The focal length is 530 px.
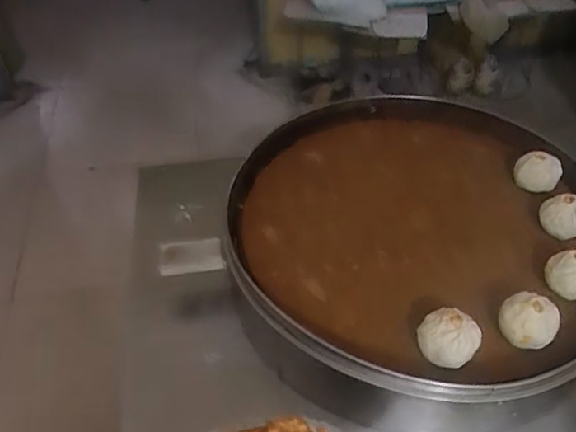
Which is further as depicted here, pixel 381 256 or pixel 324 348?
pixel 381 256

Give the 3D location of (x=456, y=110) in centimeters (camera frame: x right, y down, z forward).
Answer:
(28.5, -17.7, 88.5)

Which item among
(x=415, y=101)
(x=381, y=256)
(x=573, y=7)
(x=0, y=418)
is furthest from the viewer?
(x=573, y=7)

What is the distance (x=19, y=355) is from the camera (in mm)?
1685

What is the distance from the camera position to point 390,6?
211.8 cm

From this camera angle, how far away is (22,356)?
167.9 cm

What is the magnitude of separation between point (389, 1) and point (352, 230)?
1689 millimetres

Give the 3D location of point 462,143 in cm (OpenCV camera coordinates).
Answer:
(24.5, -10.2, 73.5)

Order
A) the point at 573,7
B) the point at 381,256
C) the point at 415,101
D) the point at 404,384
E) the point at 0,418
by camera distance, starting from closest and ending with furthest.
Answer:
the point at 404,384, the point at 381,256, the point at 415,101, the point at 0,418, the point at 573,7

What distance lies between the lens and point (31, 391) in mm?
1633

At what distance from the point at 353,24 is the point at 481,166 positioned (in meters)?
1.60

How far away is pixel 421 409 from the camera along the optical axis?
55.9cm

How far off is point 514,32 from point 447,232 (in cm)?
194.1

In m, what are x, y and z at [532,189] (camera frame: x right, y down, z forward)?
(0.335, -0.037, 0.712)

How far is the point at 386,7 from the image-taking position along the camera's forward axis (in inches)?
83.07

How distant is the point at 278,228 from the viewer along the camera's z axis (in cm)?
64.9

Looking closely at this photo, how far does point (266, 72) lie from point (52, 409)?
5.400 feet

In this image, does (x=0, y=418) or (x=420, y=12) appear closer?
(x=0, y=418)

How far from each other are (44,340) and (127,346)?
290 millimetres

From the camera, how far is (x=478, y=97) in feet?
8.38

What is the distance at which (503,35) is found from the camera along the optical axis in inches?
89.87

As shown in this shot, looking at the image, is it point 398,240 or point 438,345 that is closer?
point 438,345

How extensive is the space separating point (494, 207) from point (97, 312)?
4.394 feet
